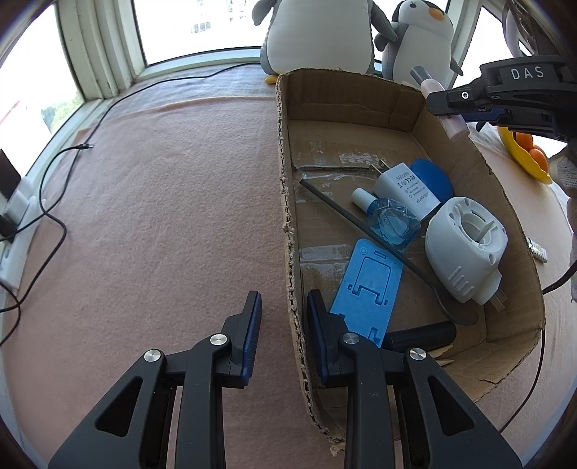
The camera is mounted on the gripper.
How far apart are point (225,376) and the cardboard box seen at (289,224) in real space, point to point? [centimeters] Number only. 6.3
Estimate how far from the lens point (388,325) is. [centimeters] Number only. 12.2
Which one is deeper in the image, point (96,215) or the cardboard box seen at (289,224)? point (96,215)
